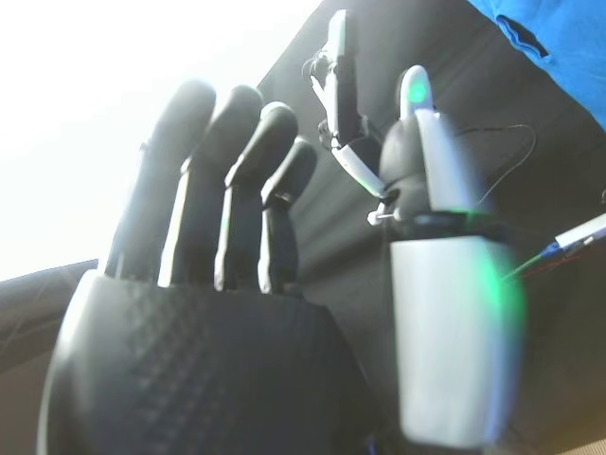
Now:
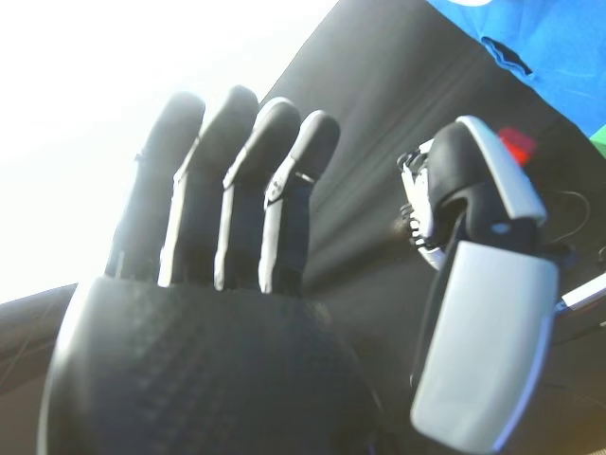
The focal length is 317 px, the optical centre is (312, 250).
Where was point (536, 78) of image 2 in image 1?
[552, 60]
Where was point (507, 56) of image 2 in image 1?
[522, 36]
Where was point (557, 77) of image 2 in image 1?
[575, 59]
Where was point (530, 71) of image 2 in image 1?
[546, 53]
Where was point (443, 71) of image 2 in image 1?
[451, 55]
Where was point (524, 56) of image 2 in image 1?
[540, 36]
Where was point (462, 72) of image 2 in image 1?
[471, 56]
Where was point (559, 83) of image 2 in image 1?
[576, 67]
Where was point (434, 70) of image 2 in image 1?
[442, 54]
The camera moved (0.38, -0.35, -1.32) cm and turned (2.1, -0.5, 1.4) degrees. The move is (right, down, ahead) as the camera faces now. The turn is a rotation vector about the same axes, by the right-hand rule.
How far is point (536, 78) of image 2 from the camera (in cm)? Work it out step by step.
In image 1: (552, 60)
Lens distortion: too large to triangulate
Depth by eye ≈ 35.5 cm
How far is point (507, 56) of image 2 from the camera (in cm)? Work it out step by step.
In image 1: (522, 36)
Lens distortion: too large to triangulate
Depth by eye ≈ 37.6 cm
